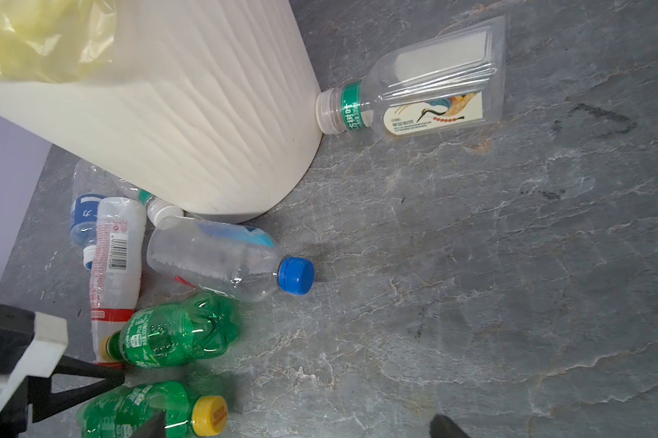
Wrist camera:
If a radar at the camera scanned the scene, which of the blue label @ (85,204) or the illustrated cream label @ (406,119) would give the shorter echo delay? the illustrated cream label
To carry the blue-capped bottle @ (227,259) over to the blue label @ (85,204), should the arm head toward the right side of the frame? no
Between the illustrated cream label @ (406,119) and the blue-capped bottle @ (227,259), which has the smaller pixel column number, counting from the image's left edge: the illustrated cream label @ (406,119) or the blue-capped bottle @ (227,259)? the blue-capped bottle
If we keep only the pixel columns to the right of the illustrated cream label @ (406,119)'s center, is the blue label @ (85,204)'s center kept? no
In a depth map where nearer surfaces are rendered brighter, which of the blue-capped bottle @ (227,259) or the blue label @ (85,204) would appear brighter? the blue-capped bottle
Would the blue label @ (85,204) have a bigger row number than the illustrated cream label @ (406,119) in an image array where row 0 is the top? yes
